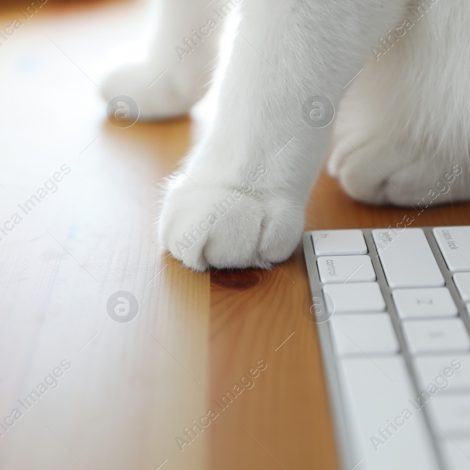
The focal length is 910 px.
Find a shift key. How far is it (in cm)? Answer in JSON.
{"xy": [407, 258], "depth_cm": 24.1}
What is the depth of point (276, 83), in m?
0.261
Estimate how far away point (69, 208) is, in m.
0.283
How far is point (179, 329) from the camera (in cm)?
22.9
